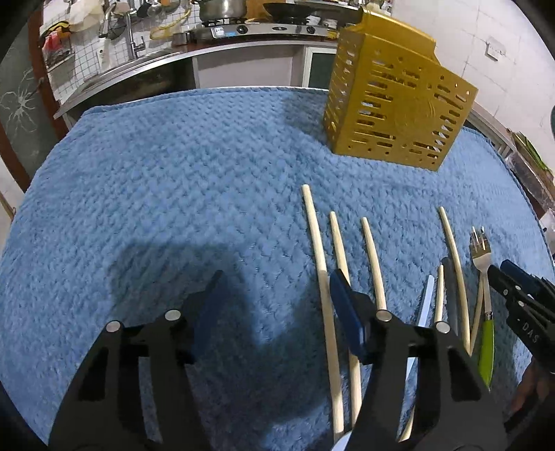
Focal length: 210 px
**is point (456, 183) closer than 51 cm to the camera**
yes

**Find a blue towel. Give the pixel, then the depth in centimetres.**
(173, 180), 17.7 cm

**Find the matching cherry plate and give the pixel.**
no matching cherry plate in this image

